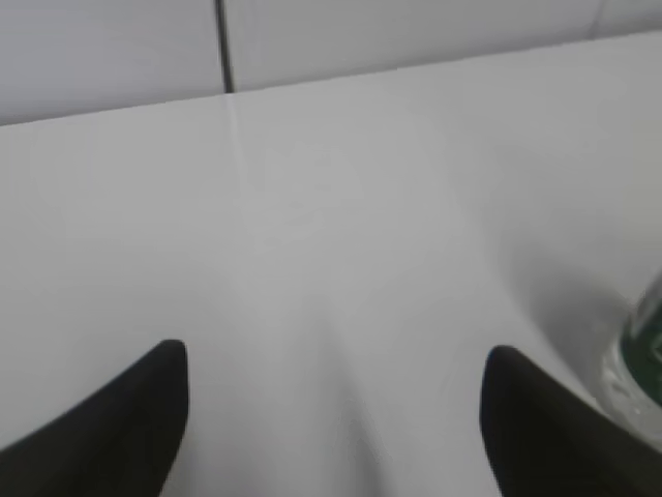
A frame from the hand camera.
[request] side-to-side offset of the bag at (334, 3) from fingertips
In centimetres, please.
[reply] Not in this picture
